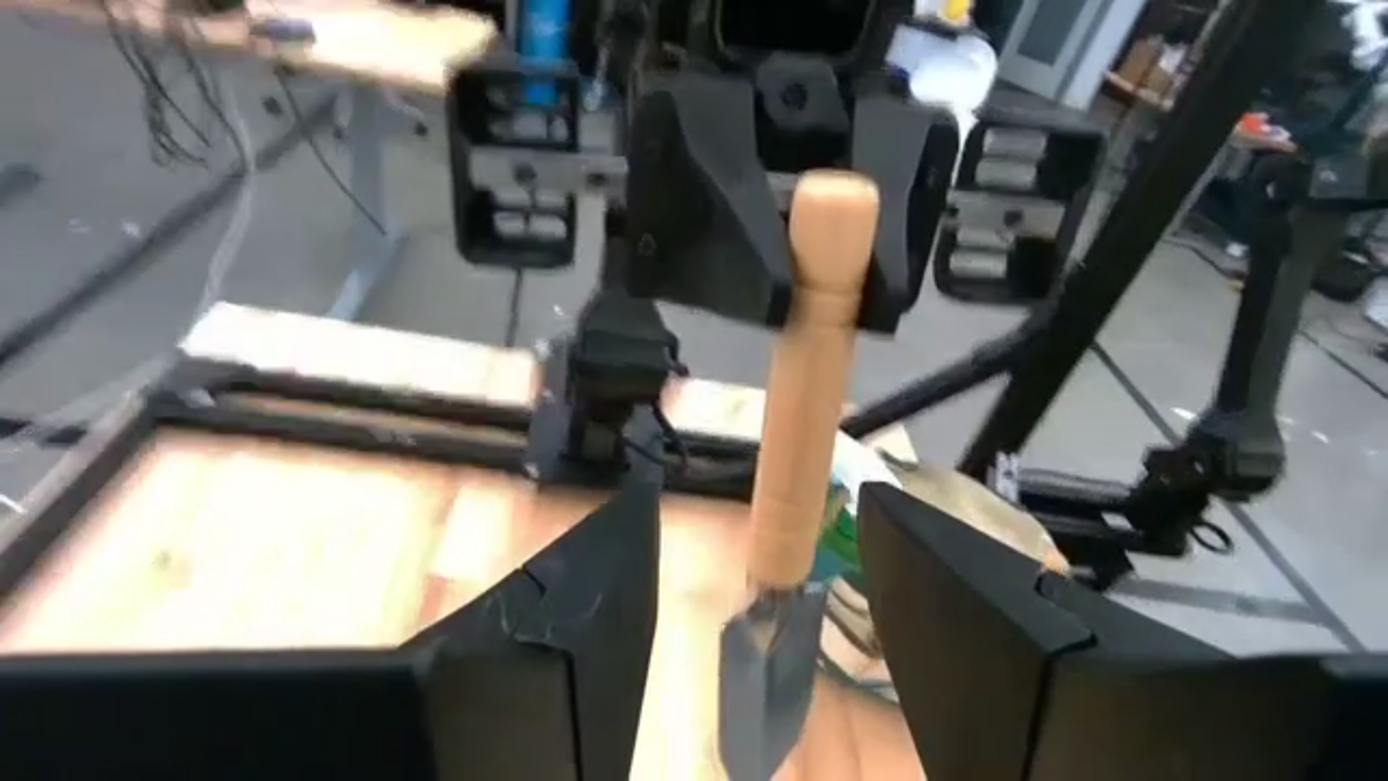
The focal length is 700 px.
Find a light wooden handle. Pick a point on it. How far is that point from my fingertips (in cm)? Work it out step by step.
Where the fingertips would meet: at (765, 519), depth ≈ 11.0 cm
Light wooden handle: at (836, 196), depth ≈ 13.0 cm
Forward = object depth - fingertip depth = 13.0 - 11.0 = 2.0 cm
Right of the fingertips ≈ 1.5 cm
Down from the fingertips ≈ -5.6 cm
Total distance = √(forward² + right² + down²) = √(2.0² + 1.5² + (-5.6)²) = 6.1 cm
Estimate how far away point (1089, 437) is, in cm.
257.9
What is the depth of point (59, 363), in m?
1.722
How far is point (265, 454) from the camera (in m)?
0.584
